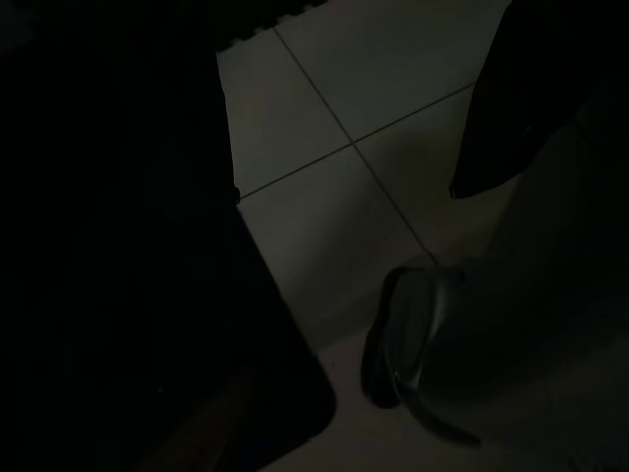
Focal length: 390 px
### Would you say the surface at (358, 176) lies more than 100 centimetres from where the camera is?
No.

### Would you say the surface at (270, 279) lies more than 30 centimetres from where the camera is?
Yes.

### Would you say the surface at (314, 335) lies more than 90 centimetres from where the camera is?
No.

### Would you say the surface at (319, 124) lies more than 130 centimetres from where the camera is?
No.

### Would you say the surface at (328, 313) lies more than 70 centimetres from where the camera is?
No.

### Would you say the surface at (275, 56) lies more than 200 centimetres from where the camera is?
No.

